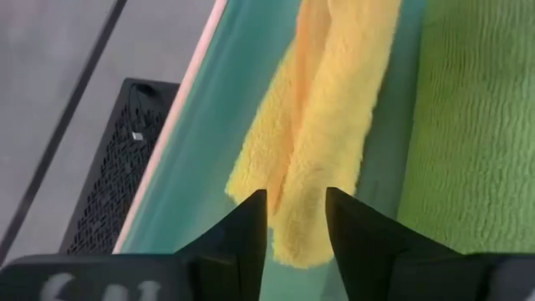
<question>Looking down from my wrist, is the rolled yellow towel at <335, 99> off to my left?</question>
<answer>no</answer>
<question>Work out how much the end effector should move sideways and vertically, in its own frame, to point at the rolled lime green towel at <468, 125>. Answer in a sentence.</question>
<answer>The in-plane displacement from the gripper axis to the rolled lime green towel at <468, 125> amounts to 0.078 m right and 0.026 m up.</answer>
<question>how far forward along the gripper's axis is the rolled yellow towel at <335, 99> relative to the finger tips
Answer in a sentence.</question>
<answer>In the pointing direction, the distance still to close between the jaws and the rolled yellow towel at <335, 99> is 0.032 m.</answer>
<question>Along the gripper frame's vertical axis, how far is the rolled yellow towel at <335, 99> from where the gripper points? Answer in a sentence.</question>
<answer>For the arm to point straight at the rolled yellow towel at <335, 99>, its up/down shift in the gripper's own frame is 0.036 m up.</answer>
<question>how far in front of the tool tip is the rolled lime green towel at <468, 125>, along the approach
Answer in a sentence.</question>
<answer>The axial distance from the jaws to the rolled lime green towel at <468, 125> is 0.019 m.</answer>
